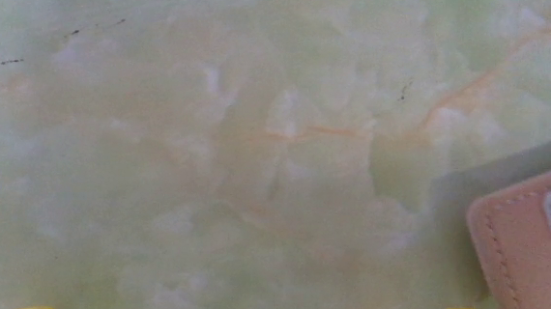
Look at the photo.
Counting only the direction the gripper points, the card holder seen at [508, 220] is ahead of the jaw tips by 9 millimetres.
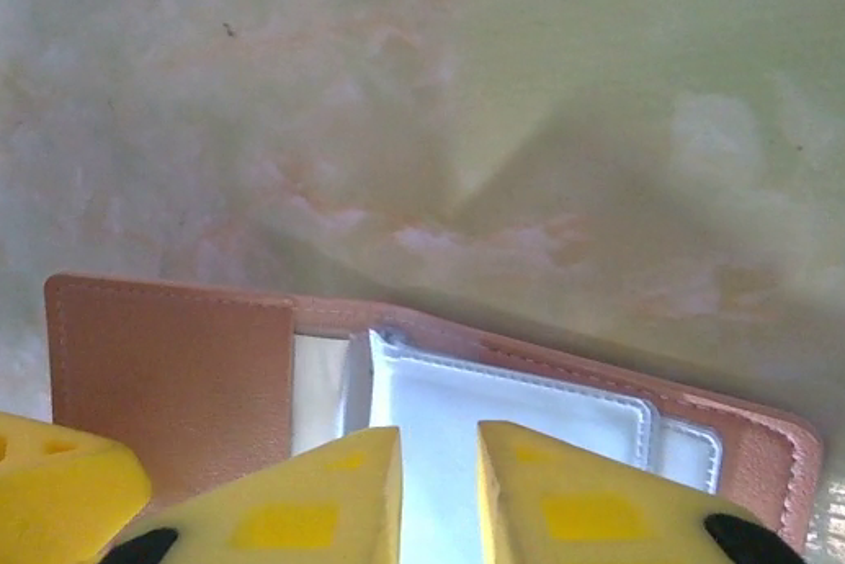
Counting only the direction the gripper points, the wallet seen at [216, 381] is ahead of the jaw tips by 50 millimetres.
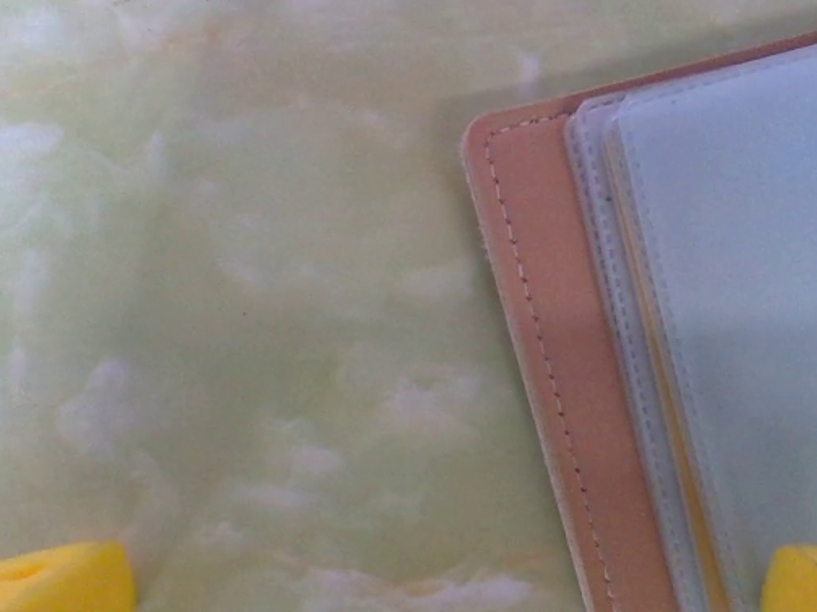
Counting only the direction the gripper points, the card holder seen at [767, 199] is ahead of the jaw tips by 22 millimetres.
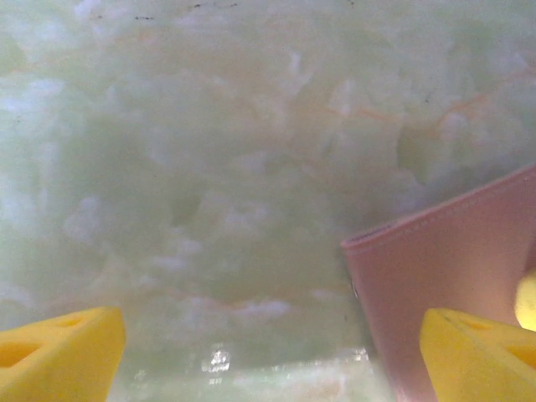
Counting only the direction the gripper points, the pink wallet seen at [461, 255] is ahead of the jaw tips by 15 millimetres.
